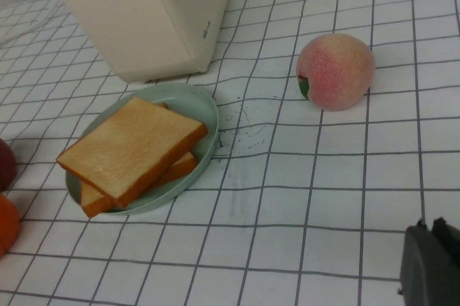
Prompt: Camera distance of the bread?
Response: around 402 mm

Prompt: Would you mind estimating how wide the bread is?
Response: around 115 mm

